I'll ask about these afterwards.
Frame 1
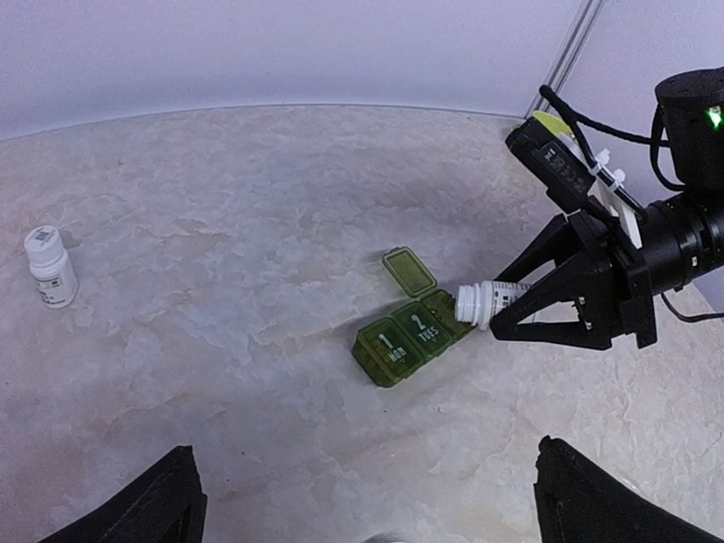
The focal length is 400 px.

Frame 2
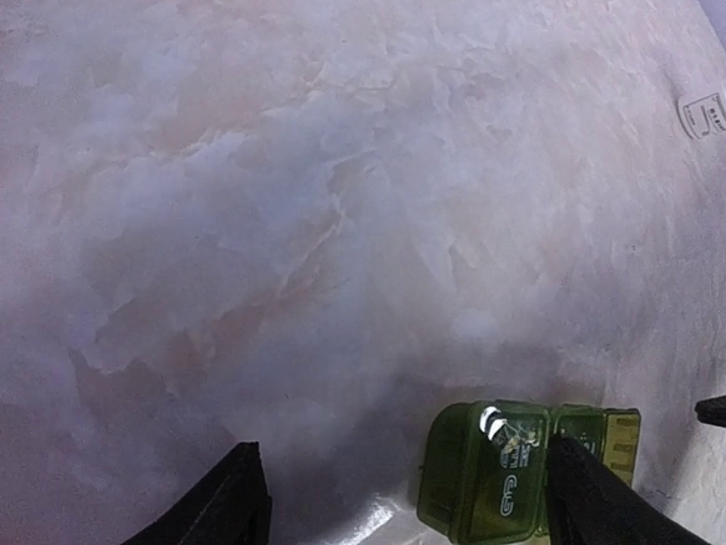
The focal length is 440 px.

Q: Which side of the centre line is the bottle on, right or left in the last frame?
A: right
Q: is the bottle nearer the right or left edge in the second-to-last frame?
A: left
